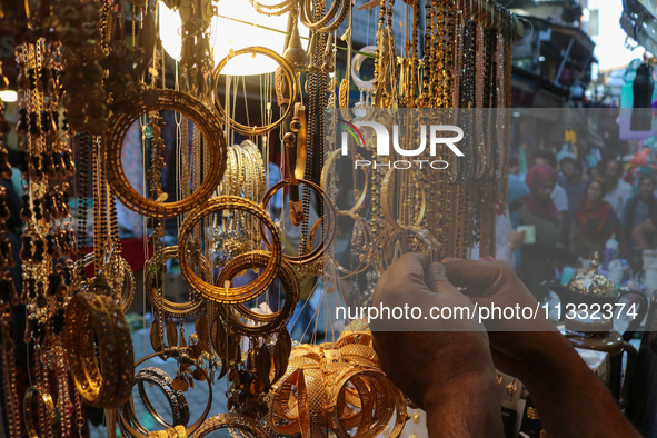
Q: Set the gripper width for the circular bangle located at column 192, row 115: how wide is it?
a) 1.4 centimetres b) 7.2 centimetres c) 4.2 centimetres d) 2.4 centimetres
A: b
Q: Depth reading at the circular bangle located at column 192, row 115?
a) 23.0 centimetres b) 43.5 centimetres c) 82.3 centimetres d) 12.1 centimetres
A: b
